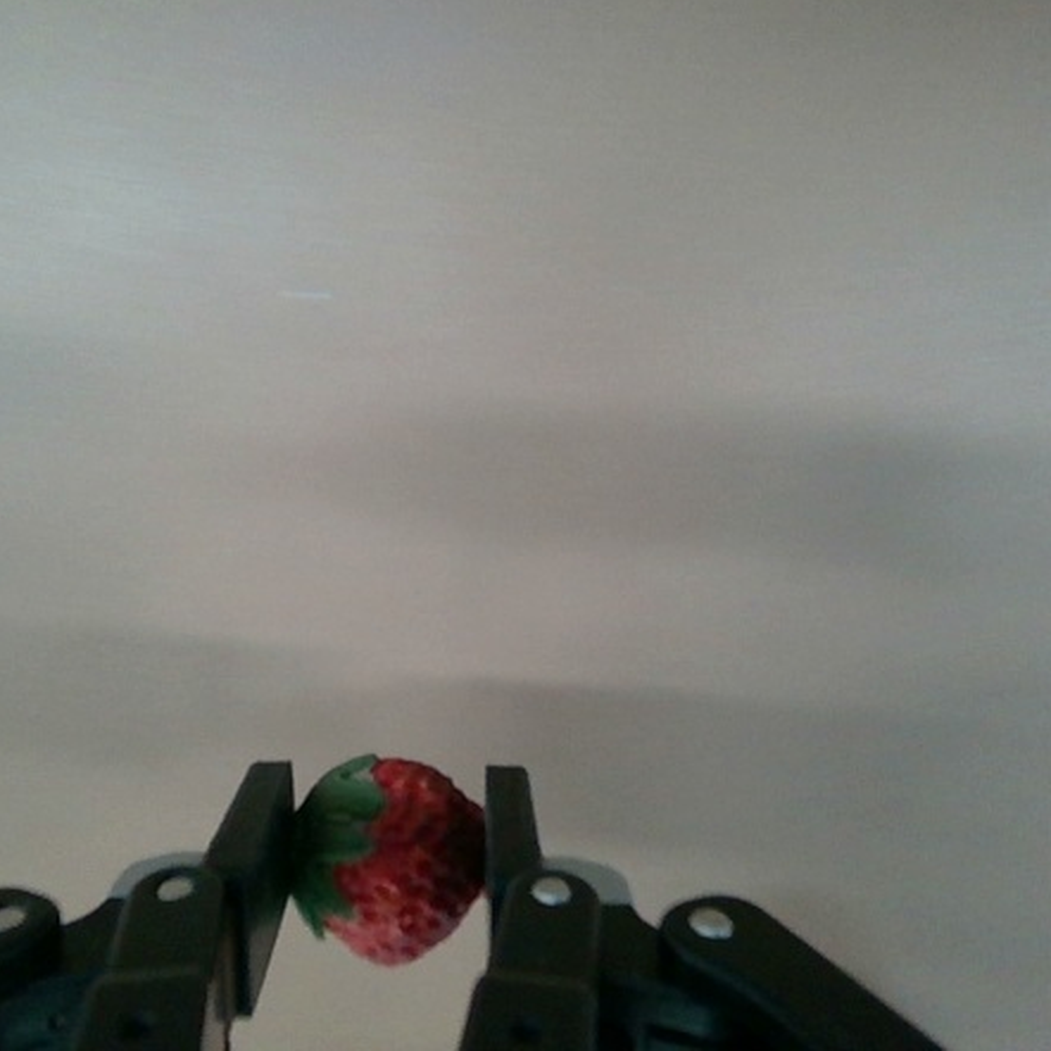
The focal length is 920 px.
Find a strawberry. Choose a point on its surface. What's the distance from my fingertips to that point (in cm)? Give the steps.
Where the fingertips would meet: pixel (392, 819), depth: about 16.4 cm
Strawberry: pixel (386, 861), depth: about 14.1 cm
Forward = object depth - fingertip depth = 14.1 - 16.4 = -2.3 cm
Right of the fingertips: about 0.1 cm
Down from the fingertips: about -0.2 cm
Distance = sqrt(forward^2 + right^2 + down^2) = sqrt((-2.3)^2 + 0.1^2 + (-0.2)^2) = 2.3 cm
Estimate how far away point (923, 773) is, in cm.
22.7
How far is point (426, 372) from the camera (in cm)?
21.6
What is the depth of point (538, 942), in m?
0.107
